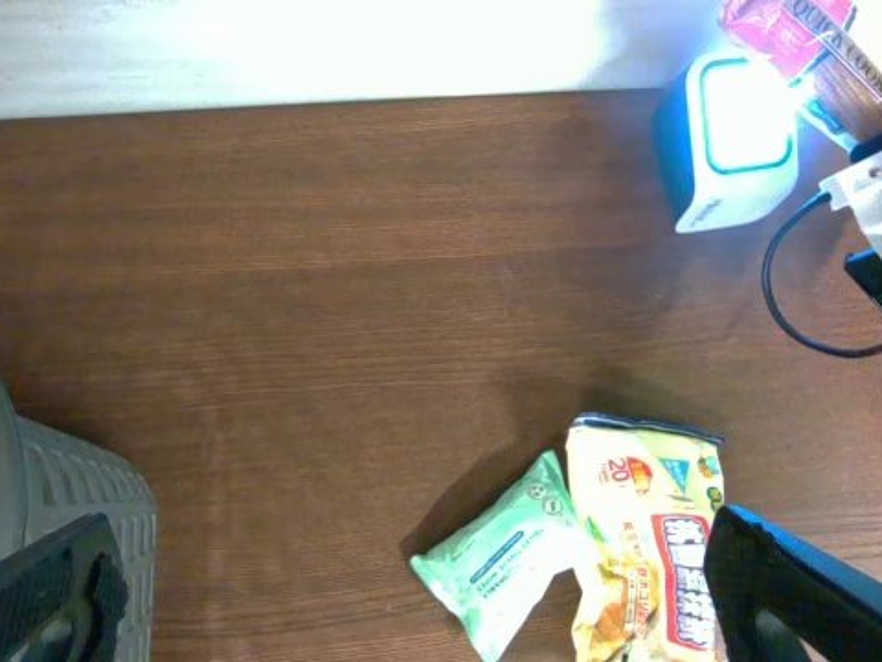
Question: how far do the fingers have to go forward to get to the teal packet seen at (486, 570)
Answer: About 23.0 centimeters

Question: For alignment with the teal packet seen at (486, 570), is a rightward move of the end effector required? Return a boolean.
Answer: True

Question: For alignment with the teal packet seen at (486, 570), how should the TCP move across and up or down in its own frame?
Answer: 4.7 centimeters right, 26.0 centimeters down

